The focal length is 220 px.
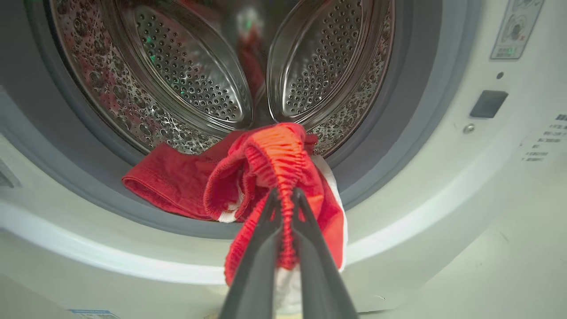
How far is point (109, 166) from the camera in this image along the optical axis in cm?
18.7

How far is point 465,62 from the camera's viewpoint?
0.130m

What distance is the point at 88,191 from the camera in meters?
0.177

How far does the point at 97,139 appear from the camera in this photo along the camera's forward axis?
0.186m

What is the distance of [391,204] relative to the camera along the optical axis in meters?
0.216

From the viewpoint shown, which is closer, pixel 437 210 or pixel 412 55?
pixel 412 55

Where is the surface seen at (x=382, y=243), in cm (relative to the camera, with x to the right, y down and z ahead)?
(11.2, 8.4, 24.5)

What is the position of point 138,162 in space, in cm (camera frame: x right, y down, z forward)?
(-14.4, -0.8, 20.9)

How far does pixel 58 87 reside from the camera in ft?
0.522

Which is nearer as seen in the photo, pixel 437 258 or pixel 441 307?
pixel 437 258

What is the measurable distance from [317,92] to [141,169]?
0.384 metres

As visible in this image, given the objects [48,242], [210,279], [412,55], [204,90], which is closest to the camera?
[412,55]

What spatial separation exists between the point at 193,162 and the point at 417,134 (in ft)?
0.768

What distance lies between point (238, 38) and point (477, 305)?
835 mm

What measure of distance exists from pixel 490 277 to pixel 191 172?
839 mm

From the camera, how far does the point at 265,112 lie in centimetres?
48.7

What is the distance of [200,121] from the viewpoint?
1.590 feet

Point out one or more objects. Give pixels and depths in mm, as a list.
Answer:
- perforated steel drum [190, 84]: 442 mm
- grey rubber seal [75, 160]: 163 mm
